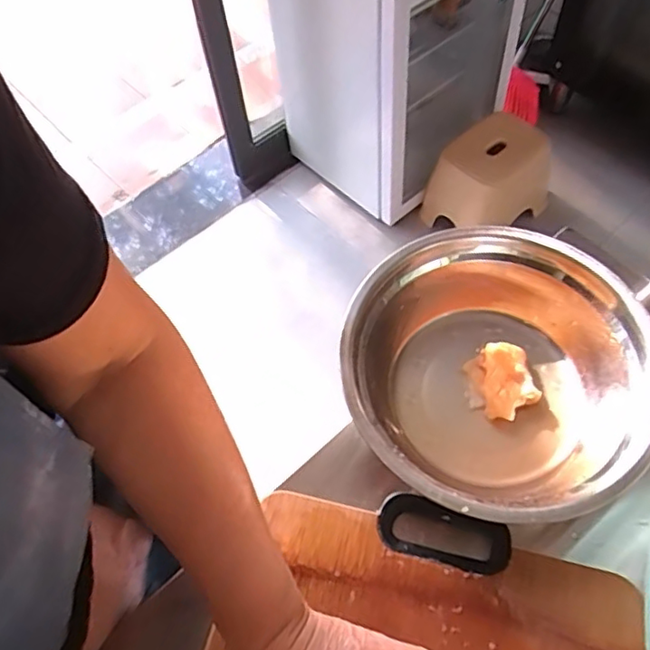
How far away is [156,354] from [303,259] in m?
1.107

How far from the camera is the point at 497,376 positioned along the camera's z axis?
19.69 inches

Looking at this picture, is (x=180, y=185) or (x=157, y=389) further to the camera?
(x=180, y=185)

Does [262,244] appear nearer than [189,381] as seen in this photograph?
No

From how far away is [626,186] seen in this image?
1.358 m

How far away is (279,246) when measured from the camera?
146.5cm

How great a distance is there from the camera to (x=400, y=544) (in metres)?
0.454

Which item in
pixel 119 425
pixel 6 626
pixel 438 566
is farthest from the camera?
pixel 438 566

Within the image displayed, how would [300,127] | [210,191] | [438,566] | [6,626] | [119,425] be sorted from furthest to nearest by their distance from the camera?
[210,191] → [300,127] → [438,566] → [119,425] → [6,626]

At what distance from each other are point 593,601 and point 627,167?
45.76 inches

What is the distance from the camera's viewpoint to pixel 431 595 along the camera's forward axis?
0.431 meters

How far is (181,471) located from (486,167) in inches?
40.27

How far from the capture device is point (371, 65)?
41.41 inches

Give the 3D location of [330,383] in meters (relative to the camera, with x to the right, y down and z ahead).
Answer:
(0.015, 0.138, 1.432)

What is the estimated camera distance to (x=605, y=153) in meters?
1.340

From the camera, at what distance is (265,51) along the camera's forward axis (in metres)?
1.576

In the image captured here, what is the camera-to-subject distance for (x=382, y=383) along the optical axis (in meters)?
0.524

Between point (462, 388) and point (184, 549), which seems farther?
point (462, 388)

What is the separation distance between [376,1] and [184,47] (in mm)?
932

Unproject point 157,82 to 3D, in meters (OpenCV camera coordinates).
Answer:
(-0.464, -0.671, 1.680)

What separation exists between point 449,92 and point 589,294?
0.958 m

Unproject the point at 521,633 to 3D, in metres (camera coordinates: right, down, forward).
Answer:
(0.136, 0.213, 0.416)

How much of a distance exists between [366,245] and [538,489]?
983 mm
